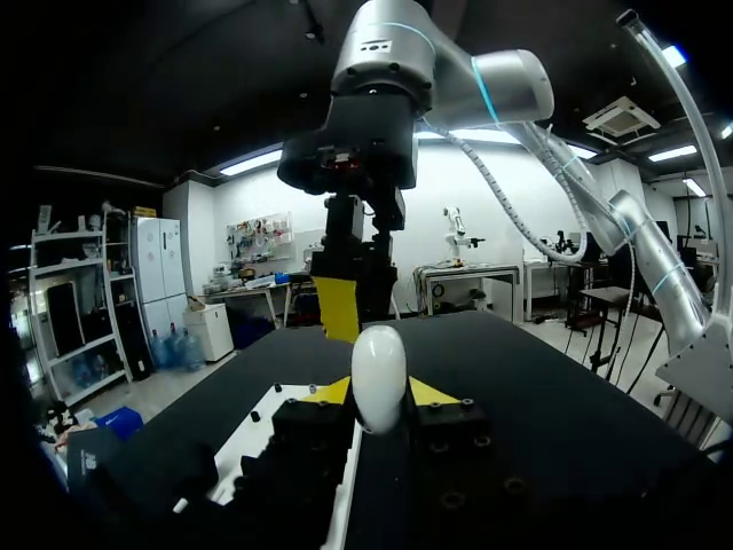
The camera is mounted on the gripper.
greater camera distance (the surface at column 483, row 154, the surface at column 458, row 344) = surface at column 483, row 154
est. distance the surface at column 203, row 191 to the surface at column 430, row 374 (centimeters) = 420
front-most of the surface at column 203, row 191, the surface at column 430, row 374 = surface at column 430, row 374
the surface at column 582, row 323 or the surface at column 251, row 449 in front = surface at column 251, row 449
the surface at column 433, row 211 distance from lens (centimeters) = 299
